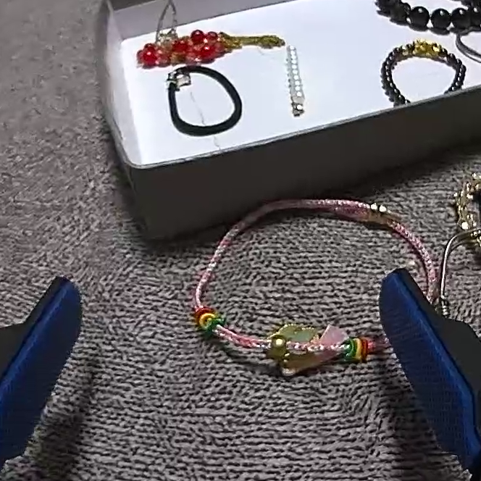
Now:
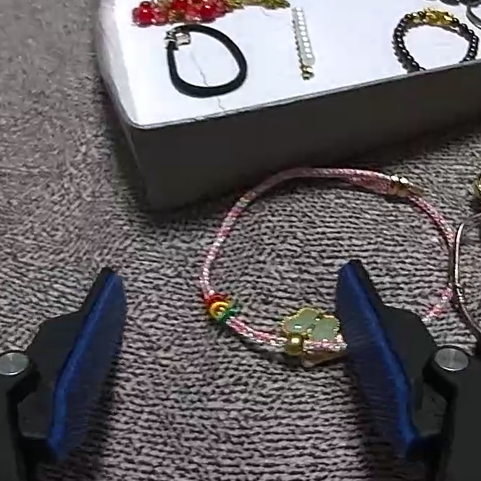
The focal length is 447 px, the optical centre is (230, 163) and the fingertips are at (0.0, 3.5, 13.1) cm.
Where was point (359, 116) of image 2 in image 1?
[344, 149]
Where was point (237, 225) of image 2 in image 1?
[228, 252]
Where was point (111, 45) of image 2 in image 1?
[116, 88]
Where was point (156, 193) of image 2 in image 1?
[154, 225]
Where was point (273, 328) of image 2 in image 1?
[257, 343]
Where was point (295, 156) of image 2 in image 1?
[284, 189]
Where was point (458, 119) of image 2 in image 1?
[440, 147]
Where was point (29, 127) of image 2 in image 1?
[42, 164]
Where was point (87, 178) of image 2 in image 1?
[95, 211]
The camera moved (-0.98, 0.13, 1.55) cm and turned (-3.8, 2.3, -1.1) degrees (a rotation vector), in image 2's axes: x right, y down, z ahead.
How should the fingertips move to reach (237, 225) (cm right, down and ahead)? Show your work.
Match in image 1: (228, 252)
Lens distortion: small
With the camera's turn undone = (228, 252) rotated by (3.8, -2.3, 1.1) degrees = (209, 221)
Parallax in x = 209 - 237 = -28 px
Pixels from centre = 209 - 230 = -21 px
Depth = (focal length * move right - pixels from centre * move ahead) / parallax = (447 * (-0.98) - (-21) * 1.55) / (-28) = (-438.06 - (-32.55)) / (-28) = -405.51 / (-28) = 14.5 cm
Right of the camera = (x - centre x) * depth / focal length = (237 - 230) * 14.5 / 447 = 0.2 cm
Down from the camera = (y - centre y) * depth / focal length = (225 - 163) * 14.5 / 447 = 2.0 cm
From the fingertips = (right, down, depth) - fingertips = (0.2, 2.0, 14.5) - (0.0, 3.5, 13.1) = (0.2, -1.5, 1.4) cm
Between the fingers? no
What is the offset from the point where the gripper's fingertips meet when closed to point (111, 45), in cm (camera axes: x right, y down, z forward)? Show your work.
Match in image 1: (116, 88)
Lens distortion: too large to triangulate
Depth by eye ≈ 19.5 cm
Right of the camera ≈ -5.4 cm
Down from the camera ≈ -5.4 cm
From the fingertips = (right, down, depth) - fingertips = (-5.4, -5.4, 19.5) - (0.0, 3.5, 13.1) = (-5.4, -8.9, 6.4) cm
Between the fingers? no
